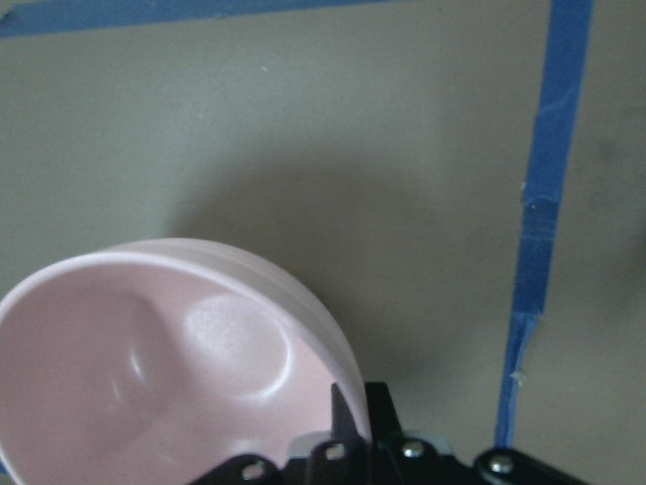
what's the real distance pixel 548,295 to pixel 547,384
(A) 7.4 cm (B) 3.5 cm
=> B
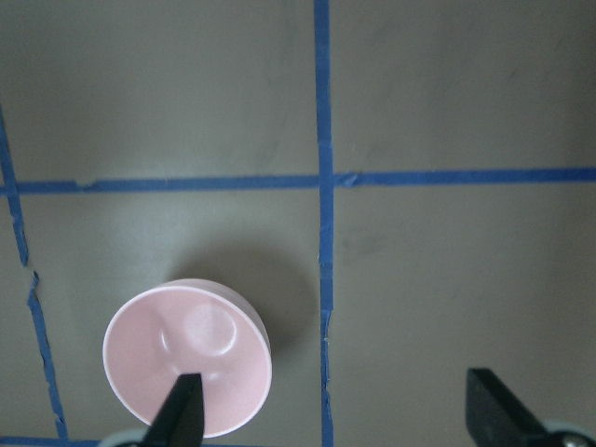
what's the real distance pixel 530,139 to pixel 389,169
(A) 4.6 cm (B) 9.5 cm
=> B
